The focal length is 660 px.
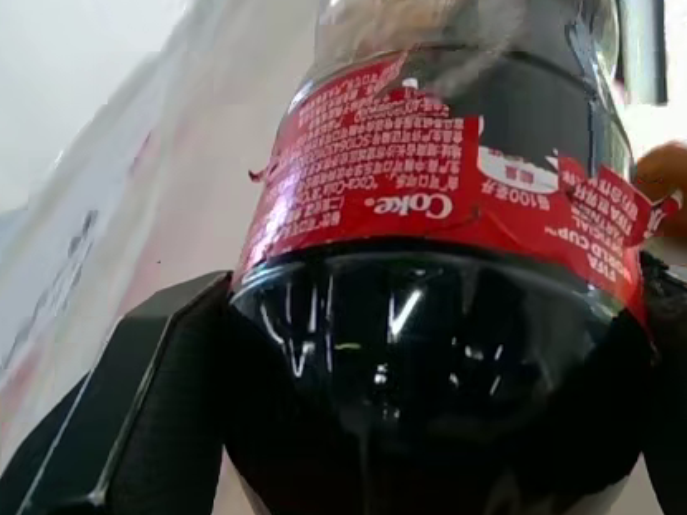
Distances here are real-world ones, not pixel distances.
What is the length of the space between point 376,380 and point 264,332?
0.016 metres

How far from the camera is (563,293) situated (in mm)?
71

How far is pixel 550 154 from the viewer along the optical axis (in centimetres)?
7.9

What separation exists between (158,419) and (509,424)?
3.6 cm

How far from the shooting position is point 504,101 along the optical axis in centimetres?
8.1

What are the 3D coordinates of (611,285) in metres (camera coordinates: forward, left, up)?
(0.075, -0.031, -0.003)

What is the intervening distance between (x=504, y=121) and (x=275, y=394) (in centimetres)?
4.3

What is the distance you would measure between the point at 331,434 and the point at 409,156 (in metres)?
0.033

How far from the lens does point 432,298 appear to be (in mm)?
69

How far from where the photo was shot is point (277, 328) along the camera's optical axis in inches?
2.99

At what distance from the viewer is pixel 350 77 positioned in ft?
0.300

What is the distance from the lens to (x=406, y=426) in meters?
0.068

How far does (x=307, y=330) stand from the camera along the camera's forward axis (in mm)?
73

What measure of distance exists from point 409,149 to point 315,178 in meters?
0.013

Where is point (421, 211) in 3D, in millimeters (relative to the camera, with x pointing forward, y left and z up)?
(73, -9, 5)

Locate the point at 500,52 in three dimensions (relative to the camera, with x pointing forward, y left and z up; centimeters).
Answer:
(8.8, -2.1, 2.8)

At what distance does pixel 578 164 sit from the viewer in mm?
80

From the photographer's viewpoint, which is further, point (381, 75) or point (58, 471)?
point (381, 75)
